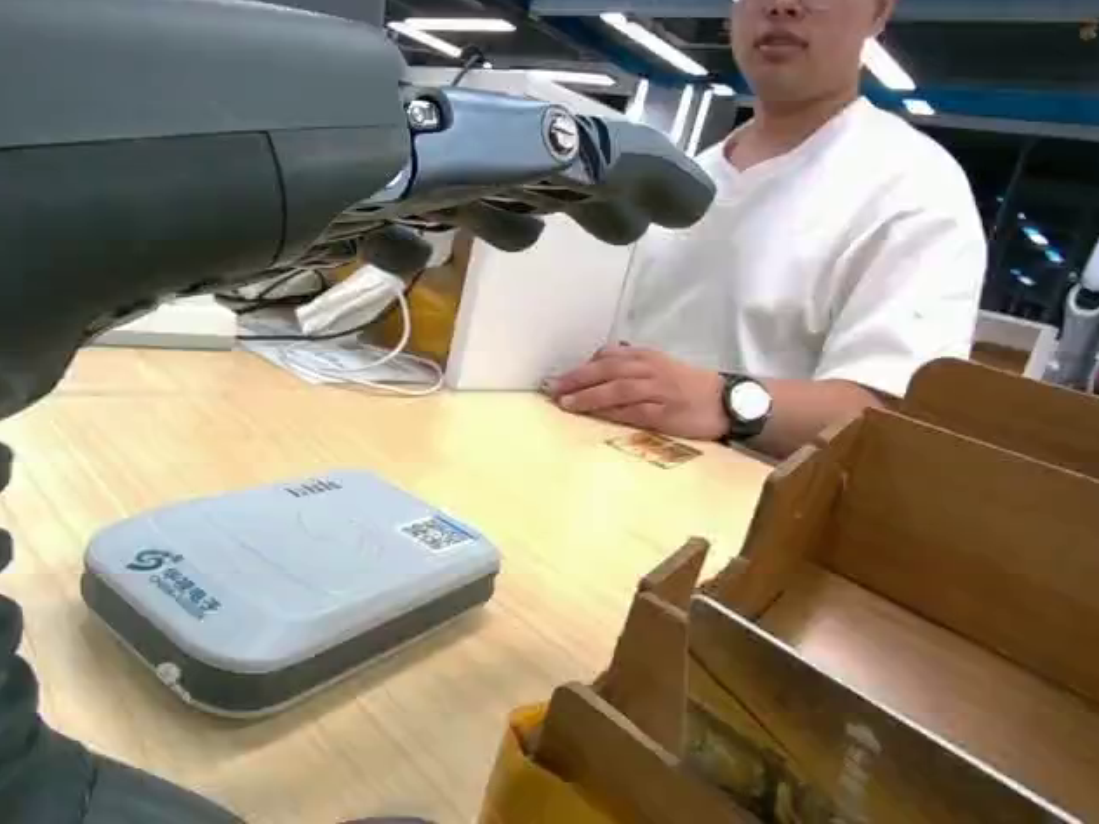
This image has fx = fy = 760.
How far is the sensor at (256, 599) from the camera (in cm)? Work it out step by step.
True span: about 12.6 cm
Edges: (110, 629), (497, 552)
Span in the image = sqrt((497 - 110)^2 + (629 - 552)^2) = 395 px
Distance from the camera = focal length * true span / span in the image = 760 * 12.6 / 395 = 24.2 cm
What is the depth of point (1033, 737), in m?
0.171
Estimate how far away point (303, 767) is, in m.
0.192
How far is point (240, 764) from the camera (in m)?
0.188
